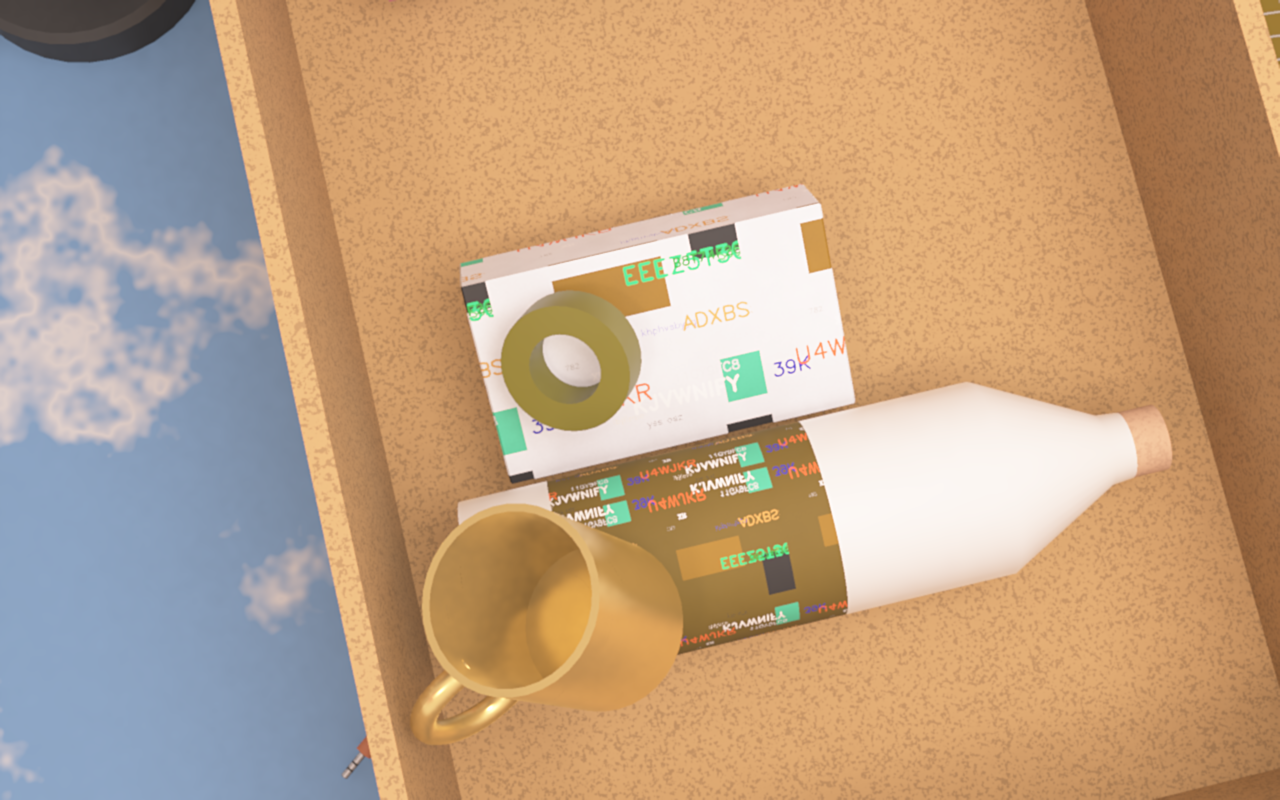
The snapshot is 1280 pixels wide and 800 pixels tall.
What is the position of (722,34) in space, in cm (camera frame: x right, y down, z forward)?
(4.0, -17.8, 86.7)

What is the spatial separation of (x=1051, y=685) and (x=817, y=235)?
238 mm

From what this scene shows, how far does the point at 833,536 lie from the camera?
74.7 cm

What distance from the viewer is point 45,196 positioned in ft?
2.819

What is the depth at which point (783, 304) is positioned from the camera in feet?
2.588

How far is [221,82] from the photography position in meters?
0.867

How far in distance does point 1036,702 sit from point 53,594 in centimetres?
46.2

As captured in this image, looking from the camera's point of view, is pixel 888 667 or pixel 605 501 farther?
pixel 888 667

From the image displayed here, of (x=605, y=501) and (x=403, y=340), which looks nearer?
(x=605, y=501)

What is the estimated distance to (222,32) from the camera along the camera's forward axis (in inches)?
27.32

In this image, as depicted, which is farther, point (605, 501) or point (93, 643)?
point (93, 643)

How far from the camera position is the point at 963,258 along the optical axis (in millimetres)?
852

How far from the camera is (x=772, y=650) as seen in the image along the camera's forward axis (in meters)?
0.827

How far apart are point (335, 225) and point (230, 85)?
168mm

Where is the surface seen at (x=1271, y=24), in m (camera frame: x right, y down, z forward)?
(0.612, -0.364, 1.721)

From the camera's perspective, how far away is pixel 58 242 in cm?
85.6

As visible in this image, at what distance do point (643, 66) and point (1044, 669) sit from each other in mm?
345
